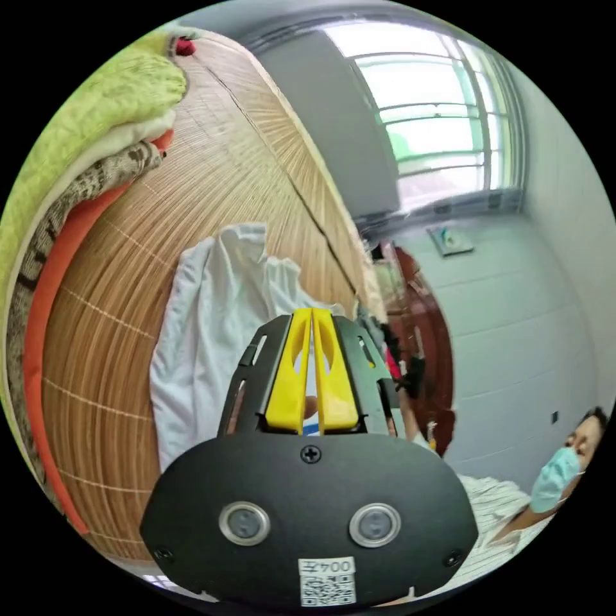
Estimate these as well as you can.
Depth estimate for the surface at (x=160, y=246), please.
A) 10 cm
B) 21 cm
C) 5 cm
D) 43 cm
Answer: B
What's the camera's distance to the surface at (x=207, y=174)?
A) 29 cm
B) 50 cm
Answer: A
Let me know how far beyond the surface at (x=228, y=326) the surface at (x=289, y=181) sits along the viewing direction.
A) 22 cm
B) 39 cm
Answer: B
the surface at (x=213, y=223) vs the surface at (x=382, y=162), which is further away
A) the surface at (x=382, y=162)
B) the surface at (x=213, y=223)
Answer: A
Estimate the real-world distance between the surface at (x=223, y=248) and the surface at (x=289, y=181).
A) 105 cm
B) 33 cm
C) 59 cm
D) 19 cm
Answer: C
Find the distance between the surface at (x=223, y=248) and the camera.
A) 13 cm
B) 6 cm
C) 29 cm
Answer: C
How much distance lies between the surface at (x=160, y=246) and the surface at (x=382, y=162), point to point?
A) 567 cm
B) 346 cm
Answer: B
